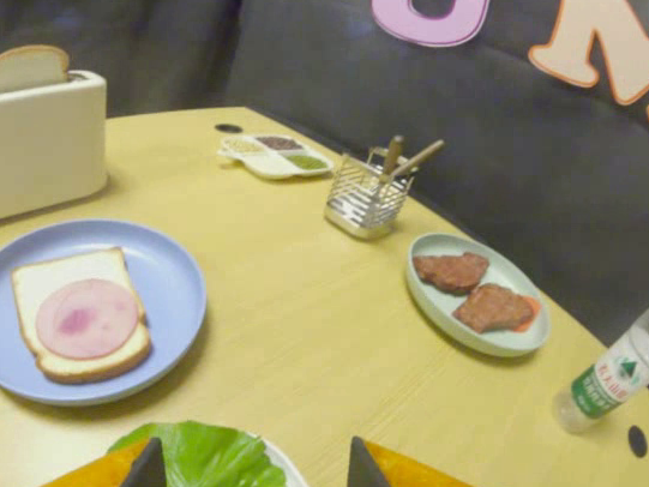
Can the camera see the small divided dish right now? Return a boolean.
True

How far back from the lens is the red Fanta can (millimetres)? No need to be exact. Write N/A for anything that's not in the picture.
N/A

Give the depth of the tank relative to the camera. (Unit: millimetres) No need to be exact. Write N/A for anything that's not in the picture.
N/A

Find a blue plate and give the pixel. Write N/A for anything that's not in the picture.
168,274

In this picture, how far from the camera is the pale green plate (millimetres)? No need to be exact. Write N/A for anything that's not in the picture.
About 398 mm

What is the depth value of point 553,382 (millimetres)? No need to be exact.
About 379 mm

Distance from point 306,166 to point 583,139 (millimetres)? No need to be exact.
About 463 mm

